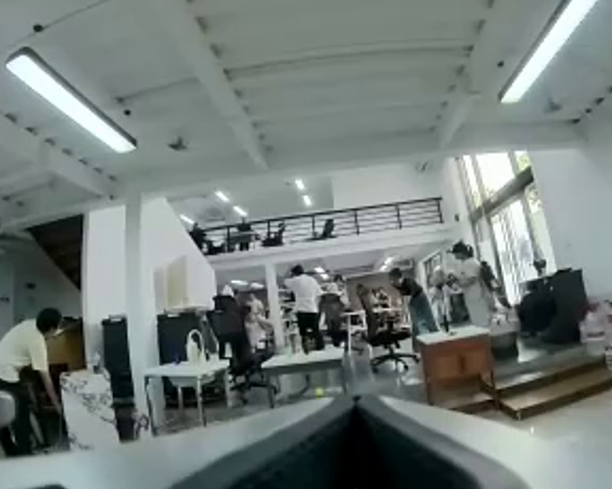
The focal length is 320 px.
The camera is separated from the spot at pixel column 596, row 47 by 1.82 m.
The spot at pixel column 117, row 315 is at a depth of 3.71 m.
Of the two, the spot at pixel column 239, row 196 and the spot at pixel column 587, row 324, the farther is the spot at pixel column 239, row 196.
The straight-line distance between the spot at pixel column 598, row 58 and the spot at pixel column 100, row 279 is 6.07 m.
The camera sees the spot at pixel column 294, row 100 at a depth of 2.67 m.
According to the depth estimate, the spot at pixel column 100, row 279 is 3.95 m from the camera.
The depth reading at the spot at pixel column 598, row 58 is 1.93 m.
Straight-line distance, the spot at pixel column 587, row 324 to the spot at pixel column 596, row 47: 2.83 m.
